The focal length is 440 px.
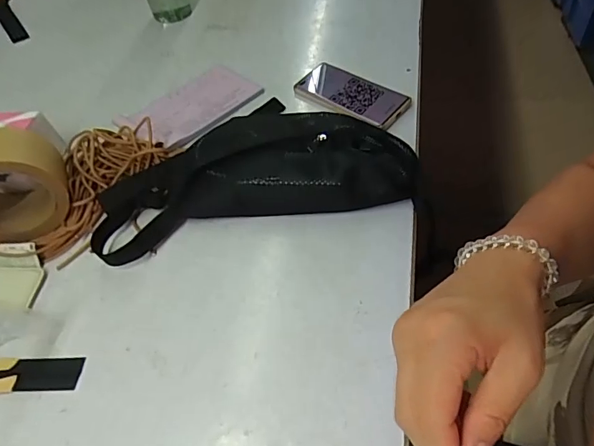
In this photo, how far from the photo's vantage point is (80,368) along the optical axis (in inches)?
17.19

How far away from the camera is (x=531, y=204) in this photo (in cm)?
33.7

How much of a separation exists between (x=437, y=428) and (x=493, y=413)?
3.1 centimetres

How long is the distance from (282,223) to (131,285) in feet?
0.578

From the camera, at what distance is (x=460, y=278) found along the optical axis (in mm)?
264

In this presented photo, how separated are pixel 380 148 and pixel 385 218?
0.110 meters

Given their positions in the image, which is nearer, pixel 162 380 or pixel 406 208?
pixel 162 380

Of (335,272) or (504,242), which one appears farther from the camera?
(335,272)

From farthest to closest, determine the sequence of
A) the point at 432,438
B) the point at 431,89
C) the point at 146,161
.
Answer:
the point at 431,89
the point at 146,161
the point at 432,438

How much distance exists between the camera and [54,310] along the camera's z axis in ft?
1.576

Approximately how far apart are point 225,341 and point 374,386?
0.149m

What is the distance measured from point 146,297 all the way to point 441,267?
354 millimetres

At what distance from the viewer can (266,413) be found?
0.387m

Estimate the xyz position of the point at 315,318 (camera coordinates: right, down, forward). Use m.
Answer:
(0.019, 0.094, 0.431)

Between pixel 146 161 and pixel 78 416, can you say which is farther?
pixel 146 161

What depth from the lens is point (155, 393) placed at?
413 mm

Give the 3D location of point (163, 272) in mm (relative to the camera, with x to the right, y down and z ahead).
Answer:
(-145, 54, 494)

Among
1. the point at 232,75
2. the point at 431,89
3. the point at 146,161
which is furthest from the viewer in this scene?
the point at 431,89

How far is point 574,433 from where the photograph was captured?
0.300 metres

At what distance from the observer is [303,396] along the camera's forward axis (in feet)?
1.277

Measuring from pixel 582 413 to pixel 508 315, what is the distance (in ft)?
0.513

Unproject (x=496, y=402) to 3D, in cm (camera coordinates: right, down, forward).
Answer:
(10.0, 9.0, 21.1)

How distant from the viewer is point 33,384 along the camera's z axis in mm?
431
